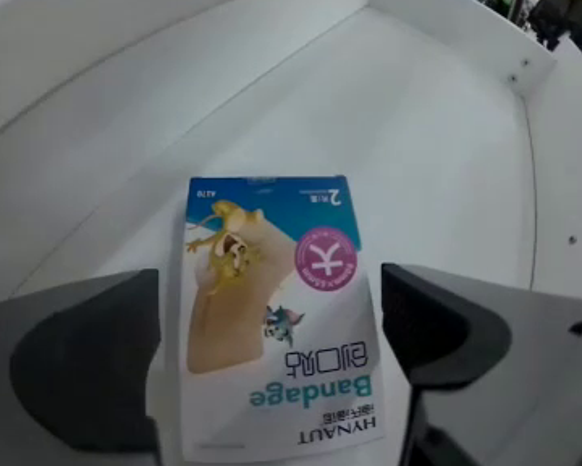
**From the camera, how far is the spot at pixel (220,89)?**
14.5 centimetres

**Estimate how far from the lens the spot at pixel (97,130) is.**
8.8 centimetres

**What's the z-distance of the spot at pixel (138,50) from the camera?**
7.6 centimetres

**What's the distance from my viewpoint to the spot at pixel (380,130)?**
17.5 centimetres

